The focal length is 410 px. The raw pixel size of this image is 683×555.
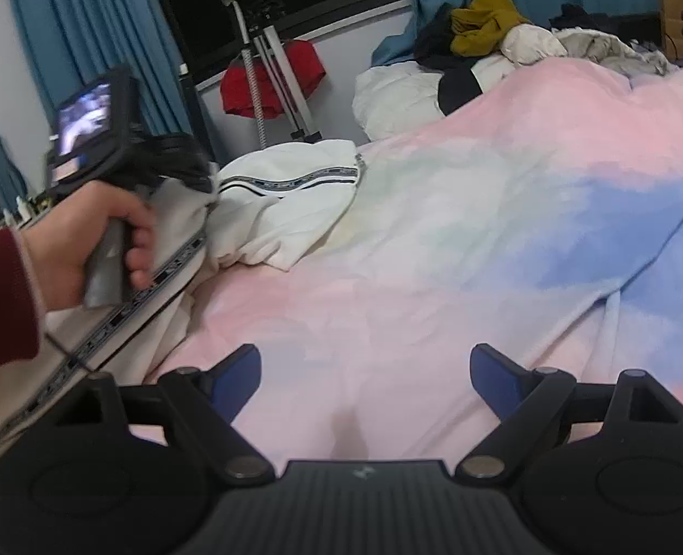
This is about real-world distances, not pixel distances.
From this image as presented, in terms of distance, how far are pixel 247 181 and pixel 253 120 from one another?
1167mm

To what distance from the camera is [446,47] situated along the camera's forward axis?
101.8 centimetres

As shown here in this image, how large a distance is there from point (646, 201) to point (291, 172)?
0.393m

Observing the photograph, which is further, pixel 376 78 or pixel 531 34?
pixel 376 78

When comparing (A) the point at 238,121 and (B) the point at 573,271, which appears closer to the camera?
(B) the point at 573,271

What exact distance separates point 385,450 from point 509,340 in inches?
3.85

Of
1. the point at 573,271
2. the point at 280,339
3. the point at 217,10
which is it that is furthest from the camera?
the point at 217,10

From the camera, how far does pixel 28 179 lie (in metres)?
1.439

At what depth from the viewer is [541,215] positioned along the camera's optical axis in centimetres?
31.2

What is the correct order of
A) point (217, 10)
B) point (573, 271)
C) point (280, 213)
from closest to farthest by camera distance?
point (573, 271) < point (280, 213) < point (217, 10)

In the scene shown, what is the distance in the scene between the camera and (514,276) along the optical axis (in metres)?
0.280

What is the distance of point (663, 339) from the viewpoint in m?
0.181

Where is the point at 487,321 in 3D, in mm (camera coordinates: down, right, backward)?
(30, 95, -253)

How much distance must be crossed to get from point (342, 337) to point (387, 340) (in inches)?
1.33

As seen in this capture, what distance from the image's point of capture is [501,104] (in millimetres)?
444

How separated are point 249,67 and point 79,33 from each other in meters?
1.025

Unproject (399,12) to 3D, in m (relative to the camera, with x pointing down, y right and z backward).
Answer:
(-0.960, 0.198, -1.233)

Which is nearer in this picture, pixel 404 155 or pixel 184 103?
pixel 404 155

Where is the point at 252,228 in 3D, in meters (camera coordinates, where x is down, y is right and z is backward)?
(-0.051, -0.096, -0.425)

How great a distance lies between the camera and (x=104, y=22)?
4.256ft

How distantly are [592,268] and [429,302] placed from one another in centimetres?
12.4

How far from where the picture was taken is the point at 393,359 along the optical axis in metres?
0.261

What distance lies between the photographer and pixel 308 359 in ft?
0.929
